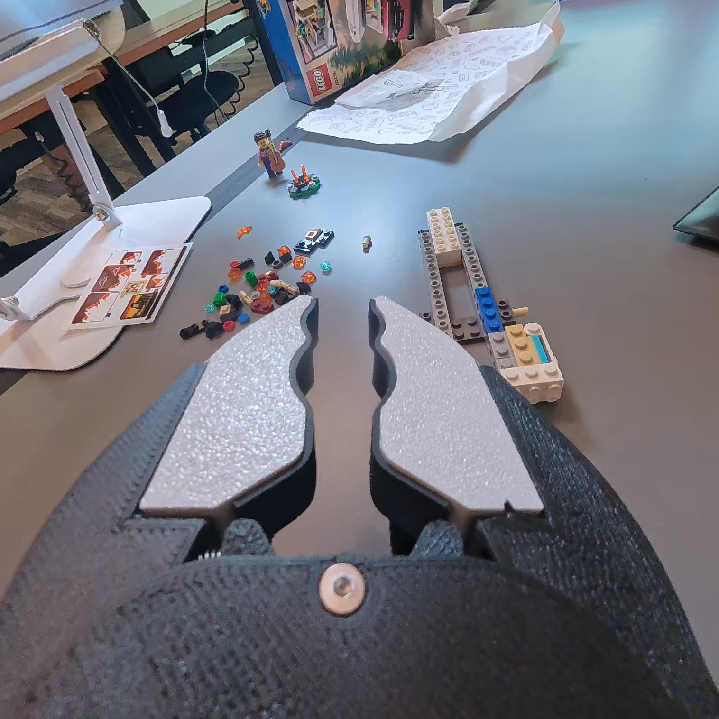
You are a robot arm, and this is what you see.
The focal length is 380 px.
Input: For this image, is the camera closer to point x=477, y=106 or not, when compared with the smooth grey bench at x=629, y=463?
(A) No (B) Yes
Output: (A) No
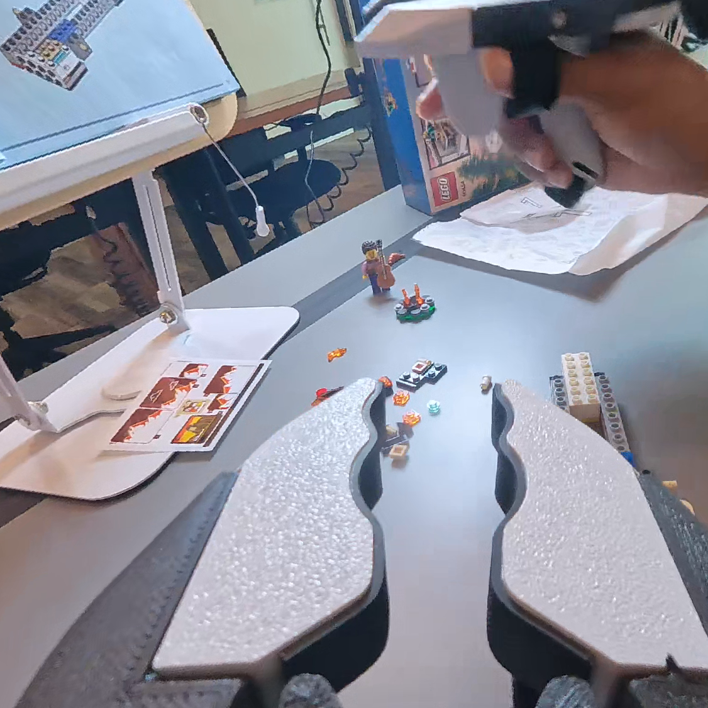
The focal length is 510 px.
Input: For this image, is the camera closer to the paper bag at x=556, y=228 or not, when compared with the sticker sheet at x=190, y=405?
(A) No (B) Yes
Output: (A) No
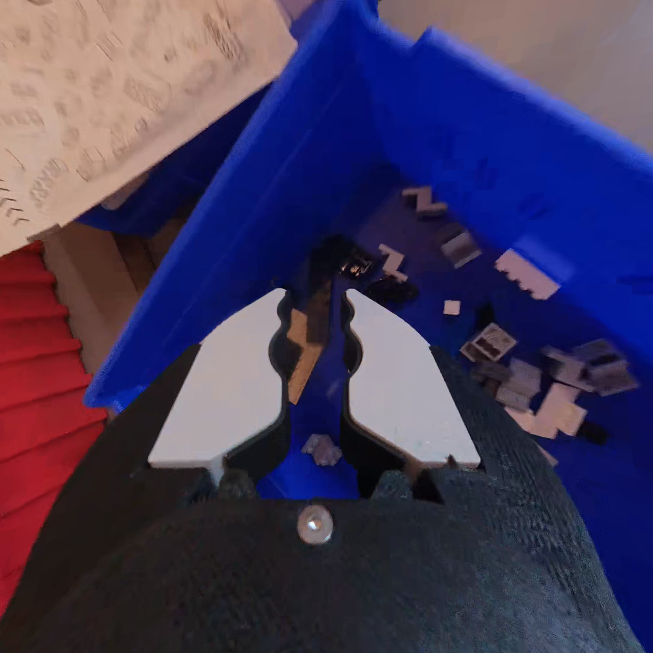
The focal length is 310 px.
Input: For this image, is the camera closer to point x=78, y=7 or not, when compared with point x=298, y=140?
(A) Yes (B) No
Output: (B) No
